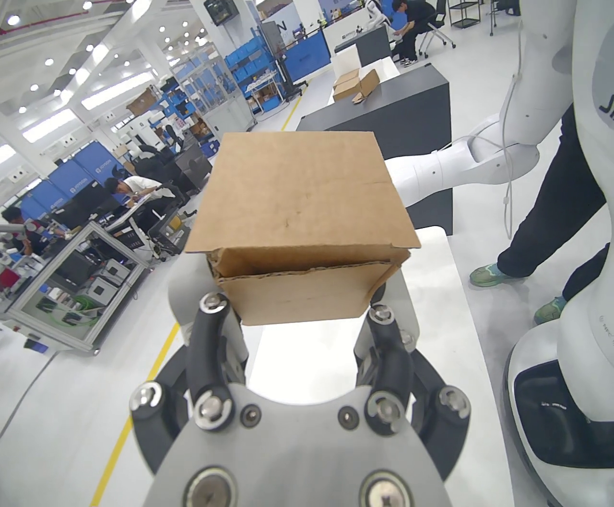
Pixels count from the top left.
What's the camera's distance to the dark counter @ 397,114? (in m) Format: JSON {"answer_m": 0.978}
What's the camera's distance to the carton @ 297,217? (in m) Format: JSON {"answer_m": 0.086}
What's the camera's distance to the surface at 385,154? (in m) Format: JSON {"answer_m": 1.127}
What's the camera's distance to the surface at 485,274? (in m) Format: JSON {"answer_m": 1.093}
What's the camera's distance to the surface at 163,51? (in m) Format: JSON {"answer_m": 6.342}
What's the camera's distance to the surface at 132,243? (in m) Format: JSON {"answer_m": 3.006}
If I'm looking through this camera, how far away is the surface at 491,109? (in m) Format: JSON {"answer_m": 2.059}
How far away from the viewer does the surface at 275,238 sit? (in m) Format: JSON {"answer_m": 0.080}
